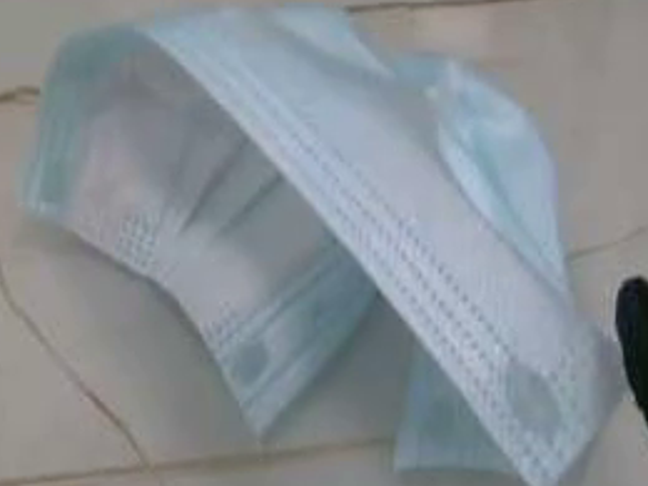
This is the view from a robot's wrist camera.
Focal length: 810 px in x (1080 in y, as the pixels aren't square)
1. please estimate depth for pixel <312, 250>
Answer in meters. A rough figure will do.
~0.19 meters
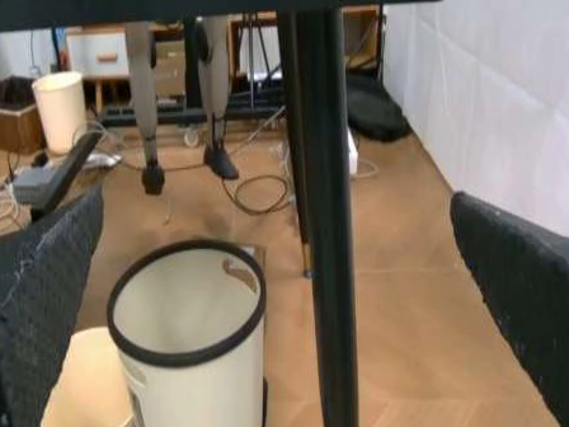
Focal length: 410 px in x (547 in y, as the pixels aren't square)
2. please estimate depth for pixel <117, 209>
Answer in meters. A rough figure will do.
~1.65 meters
